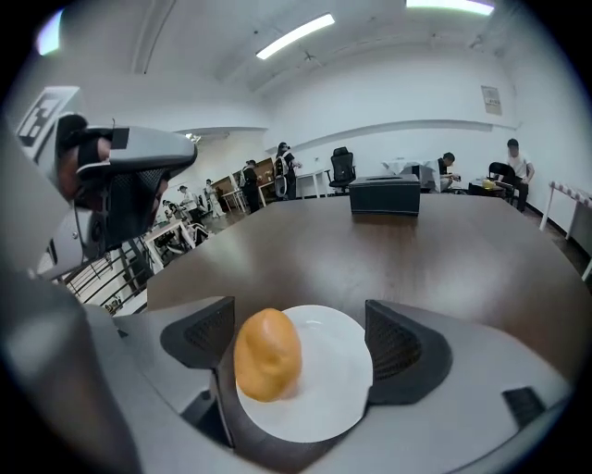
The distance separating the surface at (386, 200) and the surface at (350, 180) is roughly 2902 millimeters.
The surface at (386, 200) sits 387 millimeters from the camera.
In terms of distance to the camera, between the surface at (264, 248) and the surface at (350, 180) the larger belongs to the surface at (350, 180).
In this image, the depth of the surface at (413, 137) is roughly 2125 millimeters.
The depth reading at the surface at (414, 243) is 257 millimeters.
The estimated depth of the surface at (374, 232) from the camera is 340 millimeters.
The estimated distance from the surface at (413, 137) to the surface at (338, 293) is 3724 millimeters.
